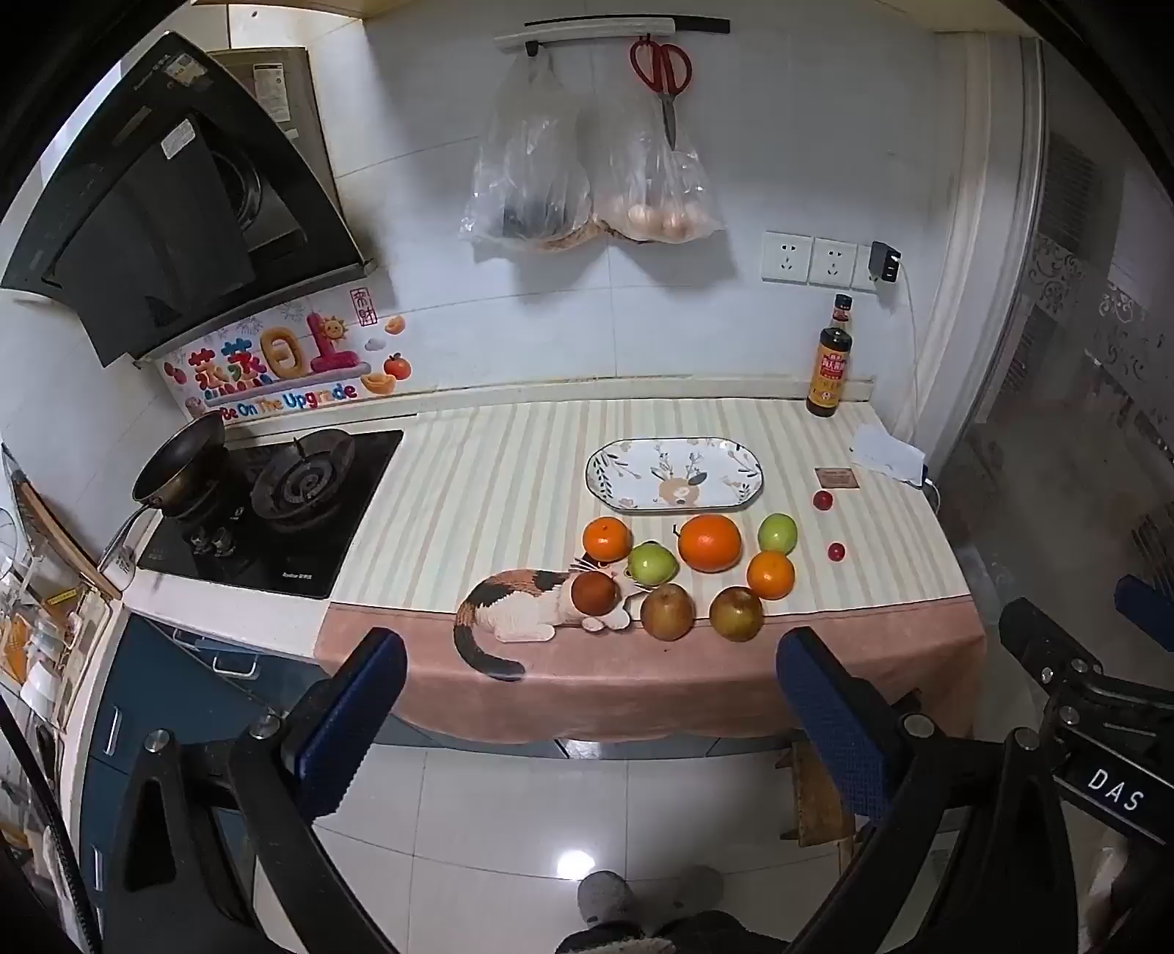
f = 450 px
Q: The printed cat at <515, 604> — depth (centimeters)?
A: 58.0
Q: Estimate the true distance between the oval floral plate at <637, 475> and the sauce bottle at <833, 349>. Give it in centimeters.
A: 42.6
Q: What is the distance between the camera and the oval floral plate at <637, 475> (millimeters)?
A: 712
